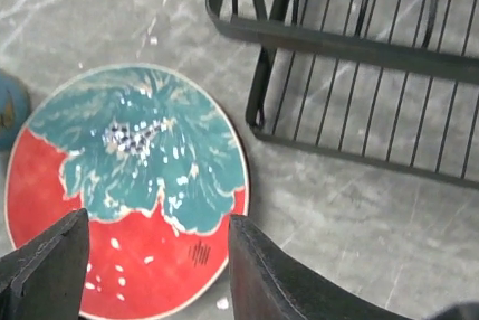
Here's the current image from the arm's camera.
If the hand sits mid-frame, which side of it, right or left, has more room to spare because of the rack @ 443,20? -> left
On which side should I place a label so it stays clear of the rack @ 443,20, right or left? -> left
